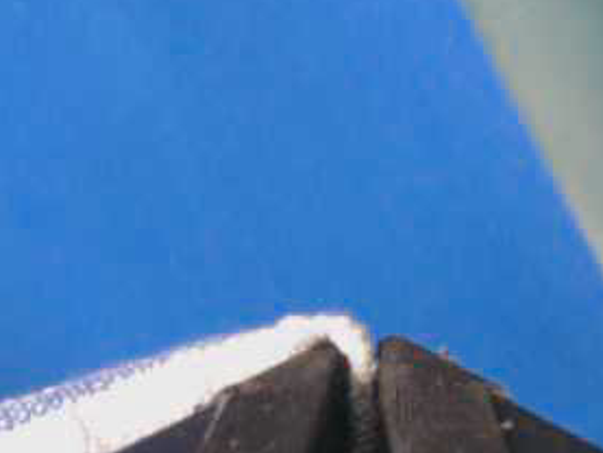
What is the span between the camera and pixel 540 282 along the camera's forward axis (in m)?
0.348

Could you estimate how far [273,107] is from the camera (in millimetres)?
364

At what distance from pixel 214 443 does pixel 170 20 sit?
274 millimetres

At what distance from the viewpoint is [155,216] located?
34.5cm

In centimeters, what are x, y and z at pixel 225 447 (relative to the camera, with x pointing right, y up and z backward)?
(-0.6, -1.7, -10.8)

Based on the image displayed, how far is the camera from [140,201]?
34.6 centimetres

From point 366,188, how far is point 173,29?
66mm

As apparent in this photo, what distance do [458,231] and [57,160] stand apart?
0.327 ft

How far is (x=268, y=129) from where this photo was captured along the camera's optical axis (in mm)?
361

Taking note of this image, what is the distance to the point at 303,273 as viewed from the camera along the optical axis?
0.342 m

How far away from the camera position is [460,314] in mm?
341

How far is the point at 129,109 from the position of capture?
0.358m

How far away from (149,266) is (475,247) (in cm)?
8.1

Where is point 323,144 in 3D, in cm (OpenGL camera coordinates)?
(0.6, 2.1, -36.0)

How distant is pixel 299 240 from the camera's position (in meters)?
0.346

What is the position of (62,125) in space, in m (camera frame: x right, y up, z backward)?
(-0.059, 0.025, -0.354)

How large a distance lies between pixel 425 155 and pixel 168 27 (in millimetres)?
74
